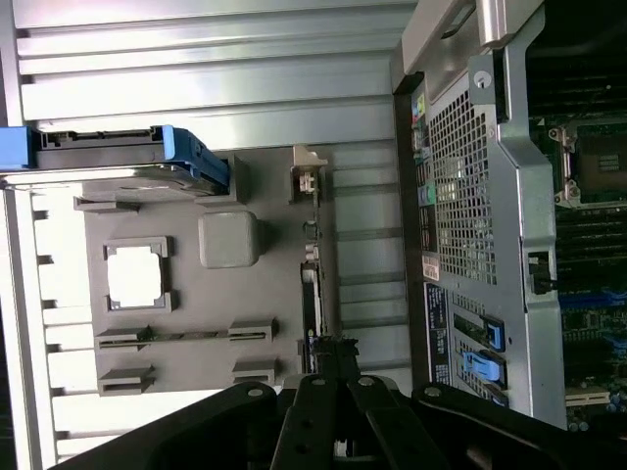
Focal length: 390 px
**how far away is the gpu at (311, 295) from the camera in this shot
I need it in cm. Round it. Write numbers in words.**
twenty-seven centimetres

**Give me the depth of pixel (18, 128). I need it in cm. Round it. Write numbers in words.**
eighteen centimetres

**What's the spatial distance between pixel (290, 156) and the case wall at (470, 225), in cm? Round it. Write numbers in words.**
seventeen centimetres

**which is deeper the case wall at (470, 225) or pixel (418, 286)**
pixel (418, 286)

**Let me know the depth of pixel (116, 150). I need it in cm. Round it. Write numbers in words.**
nineteen centimetres

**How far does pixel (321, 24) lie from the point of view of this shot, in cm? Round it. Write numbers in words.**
thirty-four centimetres

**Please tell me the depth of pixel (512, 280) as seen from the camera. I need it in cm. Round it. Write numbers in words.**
nineteen centimetres

